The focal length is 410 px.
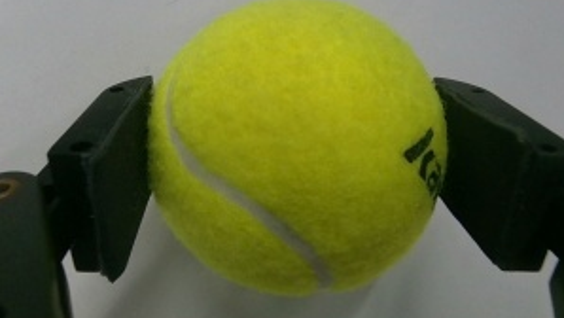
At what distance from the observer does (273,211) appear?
0.062 meters

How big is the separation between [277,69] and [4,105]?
10.7 cm

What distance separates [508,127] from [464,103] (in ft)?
0.044

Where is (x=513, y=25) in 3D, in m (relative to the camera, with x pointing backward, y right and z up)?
(-0.170, 0.095, 0.055)

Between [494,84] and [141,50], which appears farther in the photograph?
[494,84]

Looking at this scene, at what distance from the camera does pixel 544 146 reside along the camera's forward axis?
7.7 centimetres

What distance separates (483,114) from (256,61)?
2.04 inches

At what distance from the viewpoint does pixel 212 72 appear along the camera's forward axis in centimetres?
6.5

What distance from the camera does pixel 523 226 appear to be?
8.0 cm

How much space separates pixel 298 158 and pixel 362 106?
12 mm

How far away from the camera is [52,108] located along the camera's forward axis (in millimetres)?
126

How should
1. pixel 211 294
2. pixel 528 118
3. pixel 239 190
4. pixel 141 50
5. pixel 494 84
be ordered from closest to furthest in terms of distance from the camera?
pixel 239 190, pixel 528 118, pixel 211 294, pixel 141 50, pixel 494 84

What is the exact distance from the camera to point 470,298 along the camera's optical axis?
12.8 centimetres

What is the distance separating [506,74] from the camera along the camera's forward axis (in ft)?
0.527

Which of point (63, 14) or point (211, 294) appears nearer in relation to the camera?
point (211, 294)

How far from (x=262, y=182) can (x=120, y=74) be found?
9.4 cm

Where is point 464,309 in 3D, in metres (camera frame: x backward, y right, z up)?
(-0.127, 0.055, -0.045)

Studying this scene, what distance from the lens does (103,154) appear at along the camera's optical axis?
0.233ft

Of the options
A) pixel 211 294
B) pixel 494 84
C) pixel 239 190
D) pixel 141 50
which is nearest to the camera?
pixel 239 190

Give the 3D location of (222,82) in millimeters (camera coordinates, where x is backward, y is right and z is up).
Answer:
(-63, -9, 12)

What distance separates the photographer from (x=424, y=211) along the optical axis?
0.074m

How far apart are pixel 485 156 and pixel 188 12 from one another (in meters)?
0.110

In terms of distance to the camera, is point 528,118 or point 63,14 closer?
point 528,118
